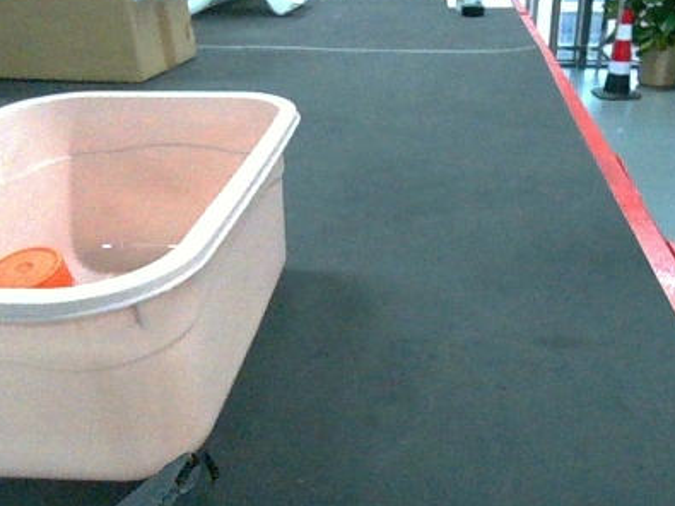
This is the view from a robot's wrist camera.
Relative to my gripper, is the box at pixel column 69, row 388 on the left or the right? left
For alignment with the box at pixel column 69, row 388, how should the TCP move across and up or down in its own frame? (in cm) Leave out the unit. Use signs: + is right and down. [-18.2, 12.4]
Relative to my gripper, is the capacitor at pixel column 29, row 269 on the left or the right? left
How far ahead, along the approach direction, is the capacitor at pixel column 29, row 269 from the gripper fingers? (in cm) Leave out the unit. 30.6
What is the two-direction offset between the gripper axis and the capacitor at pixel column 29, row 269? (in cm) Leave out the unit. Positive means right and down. [-26.1, 11.9]
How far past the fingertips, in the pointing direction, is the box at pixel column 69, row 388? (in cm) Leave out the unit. 18.8
